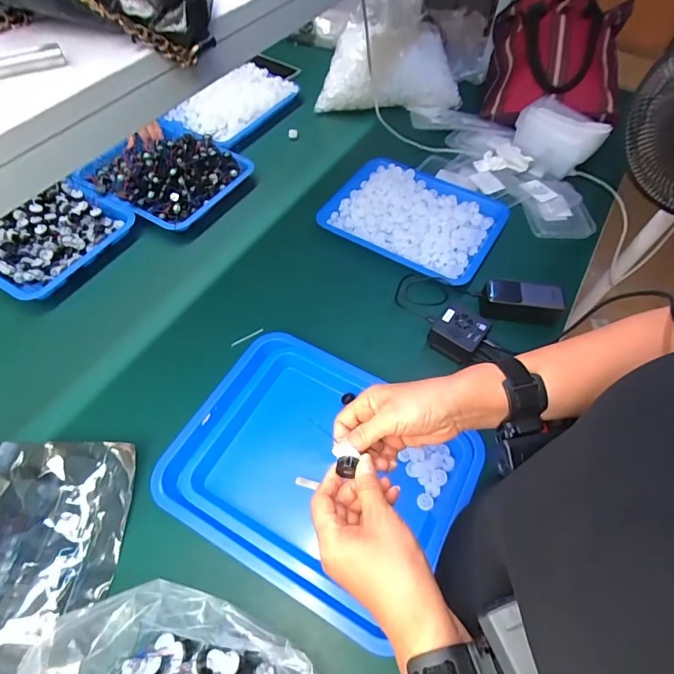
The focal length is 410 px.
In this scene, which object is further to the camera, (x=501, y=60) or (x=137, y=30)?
(x=501, y=60)

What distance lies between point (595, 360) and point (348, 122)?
2.902 feet

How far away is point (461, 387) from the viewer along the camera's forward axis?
1.201 ft

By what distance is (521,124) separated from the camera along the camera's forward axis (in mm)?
876

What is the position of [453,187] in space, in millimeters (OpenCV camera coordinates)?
(247, -319, 867)

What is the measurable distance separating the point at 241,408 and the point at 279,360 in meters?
0.093

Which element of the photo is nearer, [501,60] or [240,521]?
[240,521]

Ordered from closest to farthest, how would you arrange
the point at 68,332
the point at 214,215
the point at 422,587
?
the point at 422,587 < the point at 68,332 < the point at 214,215

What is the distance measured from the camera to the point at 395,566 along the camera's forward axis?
27.7cm

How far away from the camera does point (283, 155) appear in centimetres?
96.9

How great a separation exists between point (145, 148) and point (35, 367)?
46.7cm

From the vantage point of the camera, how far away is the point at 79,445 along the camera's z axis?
1.853ft

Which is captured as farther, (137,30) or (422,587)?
(137,30)

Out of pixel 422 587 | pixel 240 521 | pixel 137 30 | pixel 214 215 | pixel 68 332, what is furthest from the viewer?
pixel 214 215

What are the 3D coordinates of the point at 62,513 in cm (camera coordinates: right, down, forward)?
(-35.0, 22.6, 52.1)

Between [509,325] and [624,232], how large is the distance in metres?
0.451

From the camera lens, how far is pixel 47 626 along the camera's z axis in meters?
0.449

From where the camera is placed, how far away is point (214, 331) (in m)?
0.794

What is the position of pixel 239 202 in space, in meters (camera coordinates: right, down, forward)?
(-0.208, -0.288, 0.875)

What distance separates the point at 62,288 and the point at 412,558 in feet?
2.521

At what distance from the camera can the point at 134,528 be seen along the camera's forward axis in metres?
0.583

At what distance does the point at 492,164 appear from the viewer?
908 millimetres

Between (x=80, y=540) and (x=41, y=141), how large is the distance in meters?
0.466
